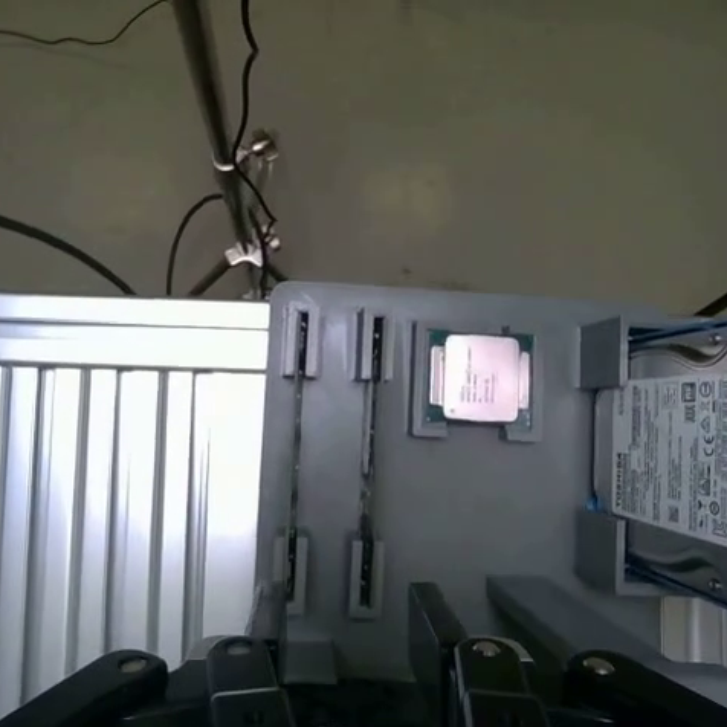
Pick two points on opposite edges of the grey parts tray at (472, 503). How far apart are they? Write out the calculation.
Actual span ≈ 16.8 cm
Opposite edges: (261, 481), (589, 479)
Span in the image = √((589 - 261)² + (481 - 479)²) = 328 px
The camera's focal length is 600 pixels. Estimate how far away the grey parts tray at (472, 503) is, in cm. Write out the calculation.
Distance = focal length · actual span / span in the image = 600 · 16.8 / 328 = 30.7 cm
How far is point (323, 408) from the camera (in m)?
0.304
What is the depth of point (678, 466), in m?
0.236
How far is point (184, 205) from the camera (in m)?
1.188
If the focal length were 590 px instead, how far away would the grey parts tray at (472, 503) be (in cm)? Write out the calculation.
Distance = focal length · actual span / span in the image = 590 · 16.8 / 328 = 30.2 cm
